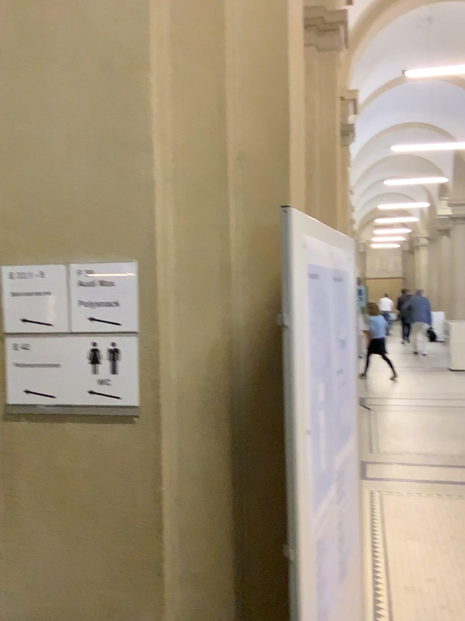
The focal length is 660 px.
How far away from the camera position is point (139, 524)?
1929mm

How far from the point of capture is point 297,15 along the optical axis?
2237 millimetres

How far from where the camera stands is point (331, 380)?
7.33ft

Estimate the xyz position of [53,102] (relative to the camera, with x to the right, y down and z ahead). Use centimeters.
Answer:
(-53, -62, 194)

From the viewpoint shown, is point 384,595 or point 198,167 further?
point 384,595

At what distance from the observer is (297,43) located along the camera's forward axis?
7.30ft

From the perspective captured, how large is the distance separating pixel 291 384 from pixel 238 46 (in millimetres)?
1156

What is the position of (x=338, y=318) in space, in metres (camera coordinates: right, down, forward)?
(0.37, 0.03, 2.34)

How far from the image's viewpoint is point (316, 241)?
2.12 m

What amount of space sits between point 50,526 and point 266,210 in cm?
121

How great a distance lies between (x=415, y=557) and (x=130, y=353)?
3.11 m

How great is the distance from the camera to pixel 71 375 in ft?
6.40

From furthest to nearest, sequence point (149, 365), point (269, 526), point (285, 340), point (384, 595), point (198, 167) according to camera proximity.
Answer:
point (384, 595), point (269, 526), point (198, 167), point (149, 365), point (285, 340)

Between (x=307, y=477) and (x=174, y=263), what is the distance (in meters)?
0.73

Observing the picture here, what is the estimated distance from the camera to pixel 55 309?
195cm

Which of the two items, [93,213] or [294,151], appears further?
[294,151]

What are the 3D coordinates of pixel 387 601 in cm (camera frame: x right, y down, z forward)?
(86, 160, 364)

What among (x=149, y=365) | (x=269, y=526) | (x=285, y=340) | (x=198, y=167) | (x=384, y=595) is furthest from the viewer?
(x=384, y=595)

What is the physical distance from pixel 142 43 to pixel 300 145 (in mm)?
671

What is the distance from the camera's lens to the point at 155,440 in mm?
1908

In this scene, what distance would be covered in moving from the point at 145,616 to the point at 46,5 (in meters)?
1.82

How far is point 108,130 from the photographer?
6.28ft
